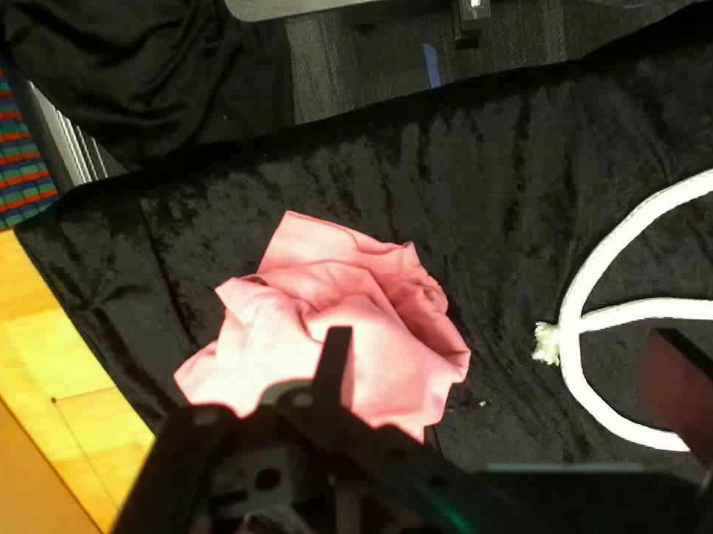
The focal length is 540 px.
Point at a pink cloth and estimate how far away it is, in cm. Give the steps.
Location: (339, 279)
Edge pixels: (223, 302), (467, 366)
Apparent size = √((467 - 223)² + (366 - 302)²) = 252 px
Real size ≈ 16.4 cm
Distance from the camera = focal length · real size / apparent size = 540 · 16.4 / 252 = 35.1 cm
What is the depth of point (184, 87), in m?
0.962
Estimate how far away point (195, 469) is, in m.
0.092
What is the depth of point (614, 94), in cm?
34.3
